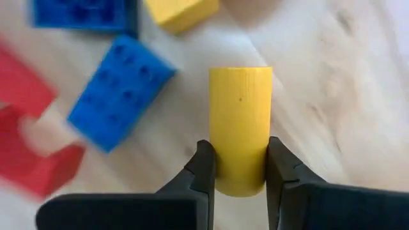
the yellow cylinder block at (241, 121) range from camera = 0.091 m
the yellow cylinder block at (241, 121) overall length = 0.059 m
the yellow cylinder block at (241, 121) aperture needed = 0.029 m
